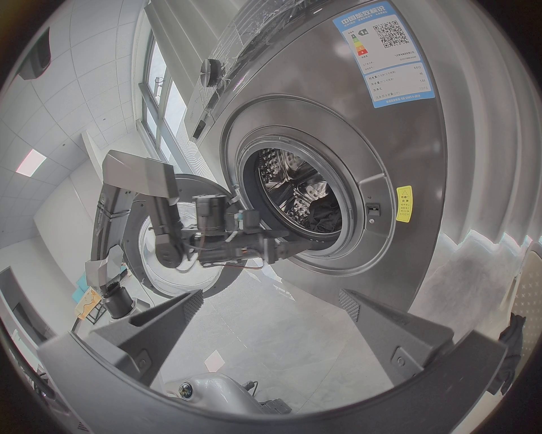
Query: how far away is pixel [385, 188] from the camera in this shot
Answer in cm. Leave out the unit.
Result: 16
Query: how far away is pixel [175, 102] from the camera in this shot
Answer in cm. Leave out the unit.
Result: 145
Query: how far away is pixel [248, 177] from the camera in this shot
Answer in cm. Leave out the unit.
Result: 40
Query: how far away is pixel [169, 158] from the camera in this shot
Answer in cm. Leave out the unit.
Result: 275
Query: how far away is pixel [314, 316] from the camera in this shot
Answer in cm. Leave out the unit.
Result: 50
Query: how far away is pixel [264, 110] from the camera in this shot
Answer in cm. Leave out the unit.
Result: 21
